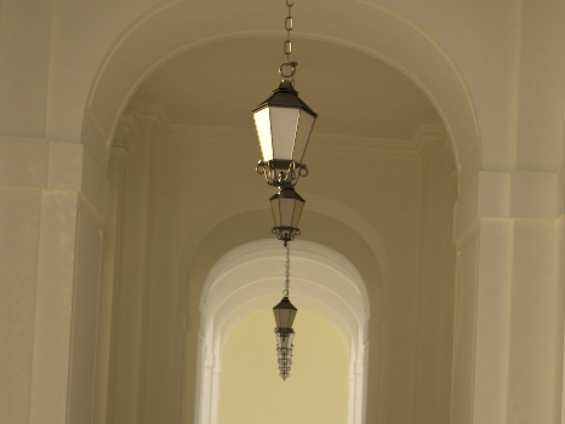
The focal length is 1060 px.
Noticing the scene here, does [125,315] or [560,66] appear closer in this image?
[560,66]

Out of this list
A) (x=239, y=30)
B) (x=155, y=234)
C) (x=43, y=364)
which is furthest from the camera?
(x=155, y=234)

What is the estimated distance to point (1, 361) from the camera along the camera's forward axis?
368 inches

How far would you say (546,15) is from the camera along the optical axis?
9996 mm

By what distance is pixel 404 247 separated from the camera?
18277mm

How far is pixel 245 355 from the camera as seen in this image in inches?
1749

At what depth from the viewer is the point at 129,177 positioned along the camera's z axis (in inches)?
689

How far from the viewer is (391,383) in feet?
58.4

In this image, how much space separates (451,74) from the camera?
33.9ft

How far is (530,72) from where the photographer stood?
9888 millimetres

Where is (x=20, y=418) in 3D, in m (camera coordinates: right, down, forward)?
(-2.25, 1.78, 9.25)

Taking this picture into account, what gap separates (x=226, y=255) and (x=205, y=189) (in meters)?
4.69

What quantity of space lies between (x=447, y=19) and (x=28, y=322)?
4.65 meters

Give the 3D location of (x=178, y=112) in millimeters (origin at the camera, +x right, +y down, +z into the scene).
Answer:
(-1630, -1551, 17843)

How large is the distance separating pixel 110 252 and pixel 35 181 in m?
6.90

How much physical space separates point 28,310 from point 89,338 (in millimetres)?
1069

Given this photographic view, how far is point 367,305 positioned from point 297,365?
70.4ft

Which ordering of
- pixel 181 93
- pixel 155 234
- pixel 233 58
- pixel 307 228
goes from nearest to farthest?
pixel 233 58 < pixel 181 93 < pixel 155 234 < pixel 307 228

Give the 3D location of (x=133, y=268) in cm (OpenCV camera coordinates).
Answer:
(-233, 92, 1721)

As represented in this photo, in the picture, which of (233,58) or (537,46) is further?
(233,58)

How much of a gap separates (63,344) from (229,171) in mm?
9303

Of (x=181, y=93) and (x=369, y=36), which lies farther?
(x=181, y=93)

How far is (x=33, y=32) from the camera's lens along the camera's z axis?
994 centimetres
